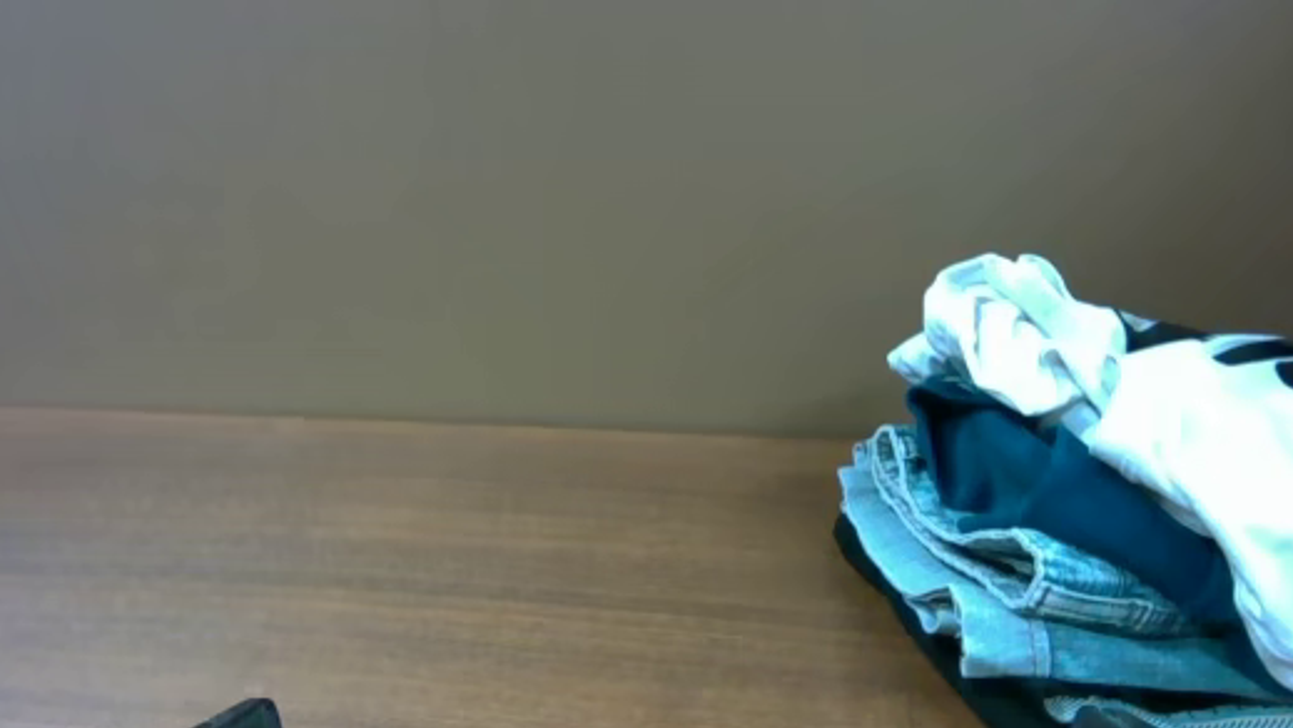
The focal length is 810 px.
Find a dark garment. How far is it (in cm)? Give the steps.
Position in the image: (1015, 472)
Endpoints: (918, 435), (1232, 580)
Size in the image = √((1232 - 918)² + (580 - 435)²) = 346 px
True size ≈ 15.2 cm
Distance from the camera = focal length · true size / size in the image = 810 · 15.2 / 346 = 35.6 cm
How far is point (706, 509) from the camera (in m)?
0.533
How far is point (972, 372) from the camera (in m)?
0.386
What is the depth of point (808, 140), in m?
0.542
